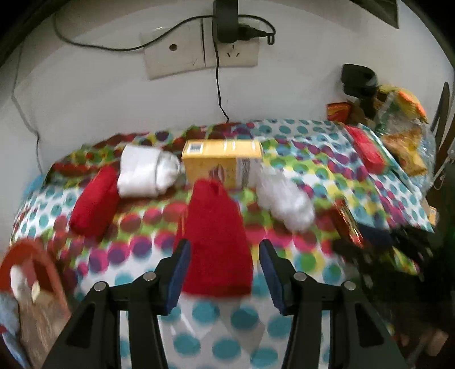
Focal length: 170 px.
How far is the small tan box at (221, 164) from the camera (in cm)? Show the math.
Physical span ≈ 8.2 cm
Opposite edges: (184, 164), (260, 164)
Apparent span = 260 − 184 = 76 px
Distance from the camera = focal length × physical span / apparent span = 170 × 8.2 / 76 = 18.3 cm
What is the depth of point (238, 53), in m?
0.197
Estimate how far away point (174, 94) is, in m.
0.231
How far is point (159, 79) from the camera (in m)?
0.204
